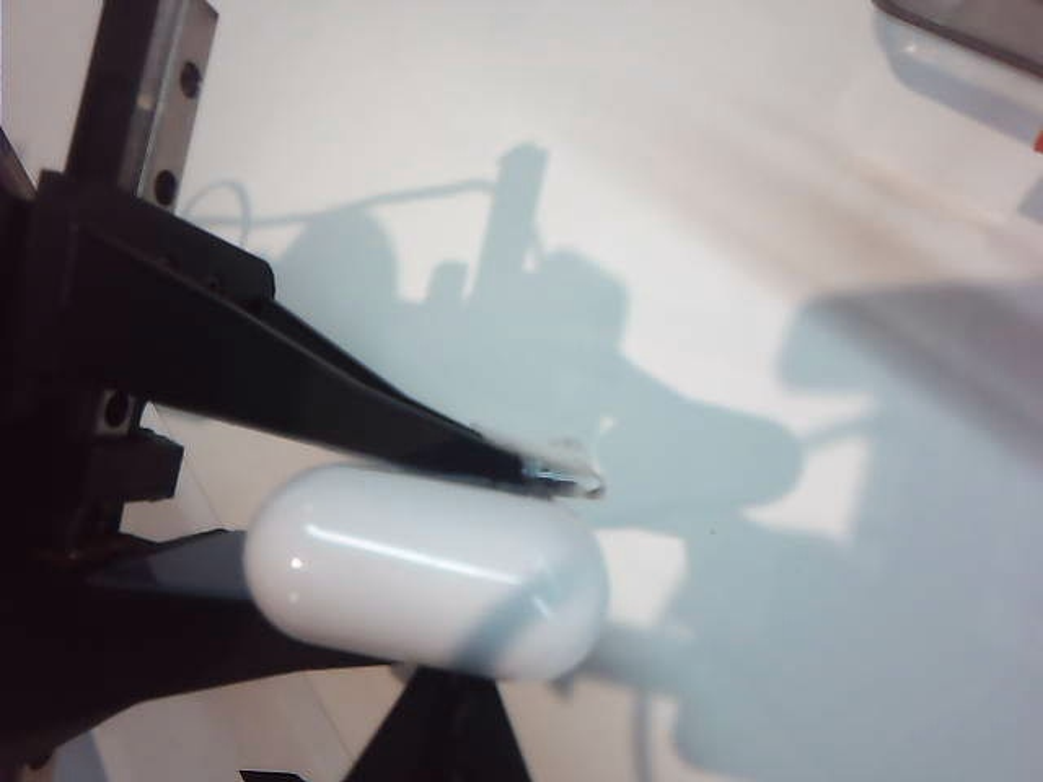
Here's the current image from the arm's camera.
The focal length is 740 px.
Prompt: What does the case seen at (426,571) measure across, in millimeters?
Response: 21

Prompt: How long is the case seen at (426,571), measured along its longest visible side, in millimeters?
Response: 43

